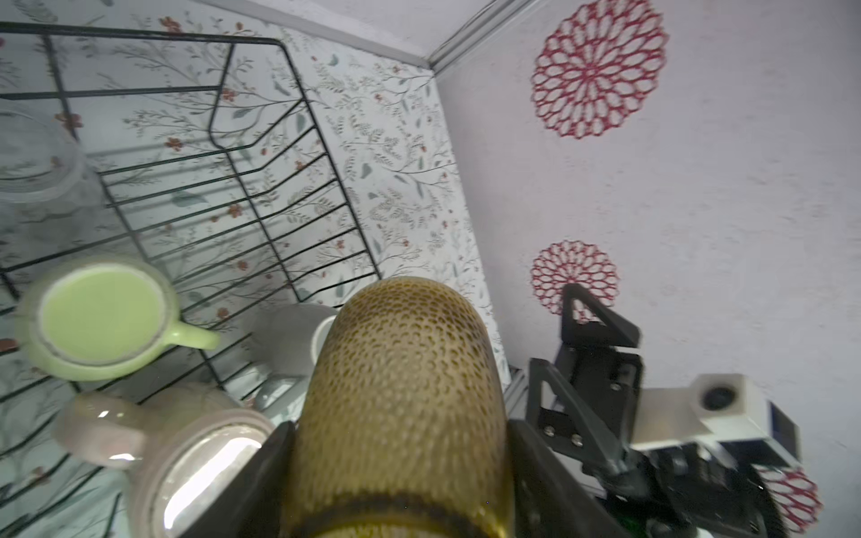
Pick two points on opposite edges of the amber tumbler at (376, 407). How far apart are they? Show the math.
True span ≈ 5.5 cm
Edge pixels: (304, 407), (503, 407)
Span in the image = 503 − 304 = 199 px
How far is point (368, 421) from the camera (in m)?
0.071
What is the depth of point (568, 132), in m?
0.592
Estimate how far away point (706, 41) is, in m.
0.446
